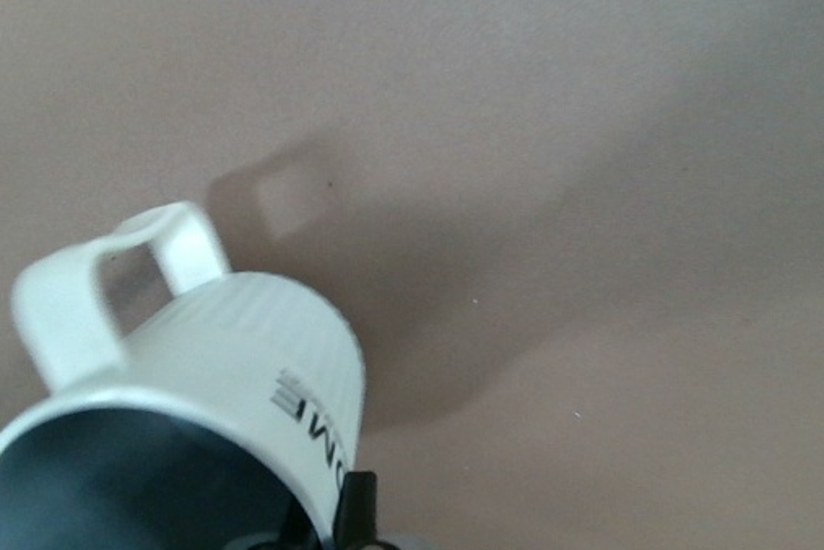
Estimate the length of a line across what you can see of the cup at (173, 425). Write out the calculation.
Physical span: about 7.7 cm
Endpoints: (31, 407), (355, 450)
Apparent span = sqrt((355 - 31)^2 + (450 - 407)^2) = 327 px
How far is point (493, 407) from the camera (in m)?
0.245
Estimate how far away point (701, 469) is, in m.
0.246
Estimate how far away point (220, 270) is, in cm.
21.1
